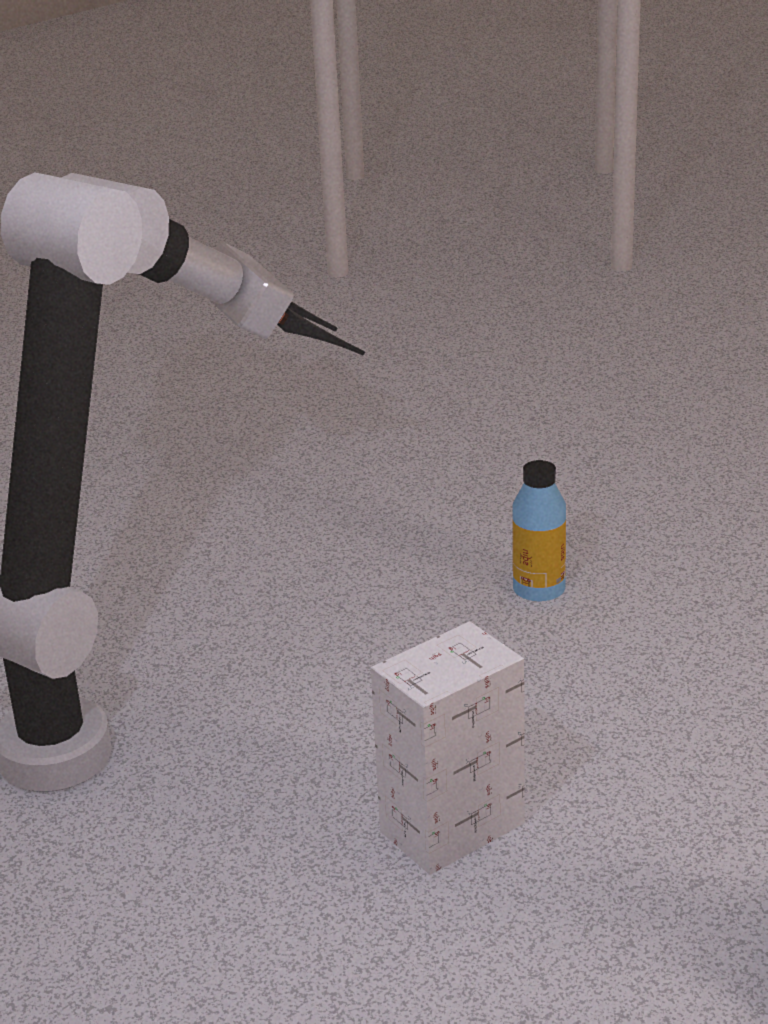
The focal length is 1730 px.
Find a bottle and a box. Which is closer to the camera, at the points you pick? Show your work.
Bottle: pixel (539, 534), depth ≈ 159.5 cm
Box: pixel (449, 745), depth ≈ 126.9 cm
Comparison: 126.9 < 159.5
Answer: box
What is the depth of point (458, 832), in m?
1.316
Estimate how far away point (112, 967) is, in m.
1.248
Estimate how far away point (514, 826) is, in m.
1.355
